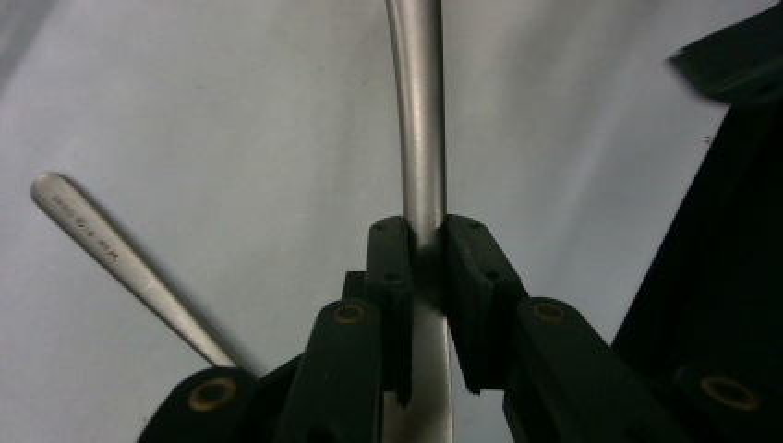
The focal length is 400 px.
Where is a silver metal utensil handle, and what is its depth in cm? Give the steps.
Location: (58, 198)
Edge pixels: (124, 285), (145, 264)
Size in the image = sqrt((145 - 124)**2 + (285 - 264)**2) = 30 px
Physical size ~ 1.0 cm
Depth = focal length * physical size / size in the image = 400 * 1.0 / 30 = 13.3 cm
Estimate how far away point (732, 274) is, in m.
0.157
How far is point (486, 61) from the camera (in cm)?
15.0
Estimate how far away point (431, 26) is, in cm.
8.7
